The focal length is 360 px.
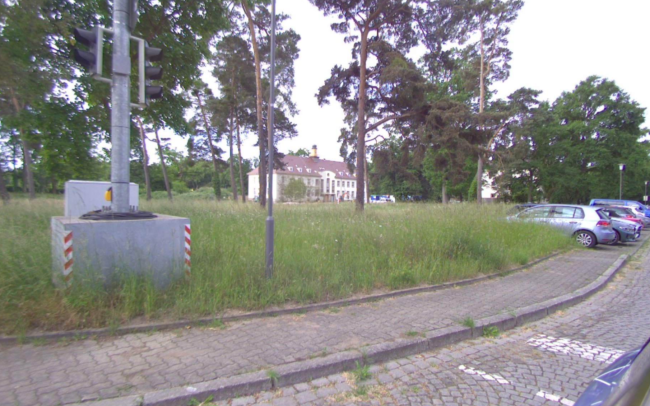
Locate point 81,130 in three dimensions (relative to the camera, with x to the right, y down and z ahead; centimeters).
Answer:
(-963, -276, 1396)

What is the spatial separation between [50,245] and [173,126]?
1444cm

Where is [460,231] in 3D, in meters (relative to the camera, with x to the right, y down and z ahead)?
(2.72, 0.55, 7.21)

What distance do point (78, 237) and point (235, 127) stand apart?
162 ft

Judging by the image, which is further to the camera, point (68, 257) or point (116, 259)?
point (116, 259)

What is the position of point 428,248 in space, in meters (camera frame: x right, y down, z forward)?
(1.99, 0.85, 6.89)

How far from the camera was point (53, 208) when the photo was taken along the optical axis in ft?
24.4

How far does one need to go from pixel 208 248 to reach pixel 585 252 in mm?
10134

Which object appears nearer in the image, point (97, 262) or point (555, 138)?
point (97, 262)

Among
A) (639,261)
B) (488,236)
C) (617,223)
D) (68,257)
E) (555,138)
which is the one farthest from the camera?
(555,138)

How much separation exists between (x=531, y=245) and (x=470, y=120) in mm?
7526

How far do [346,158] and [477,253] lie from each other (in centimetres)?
6254

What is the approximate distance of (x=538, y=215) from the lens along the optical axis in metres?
11.7

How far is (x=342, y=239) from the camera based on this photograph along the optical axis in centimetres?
675

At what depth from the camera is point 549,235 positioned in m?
10.9

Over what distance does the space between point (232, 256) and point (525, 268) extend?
607 cm

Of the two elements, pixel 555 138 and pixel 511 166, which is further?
pixel 555 138

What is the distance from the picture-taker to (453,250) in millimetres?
7270

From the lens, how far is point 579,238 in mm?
12069

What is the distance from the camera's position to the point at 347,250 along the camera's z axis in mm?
6551

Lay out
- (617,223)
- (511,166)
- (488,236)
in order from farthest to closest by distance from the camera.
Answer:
(511,166), (617,223), (488,236)

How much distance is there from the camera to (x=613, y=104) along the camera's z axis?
6932 centimetres

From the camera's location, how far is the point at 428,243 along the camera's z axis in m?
6.94
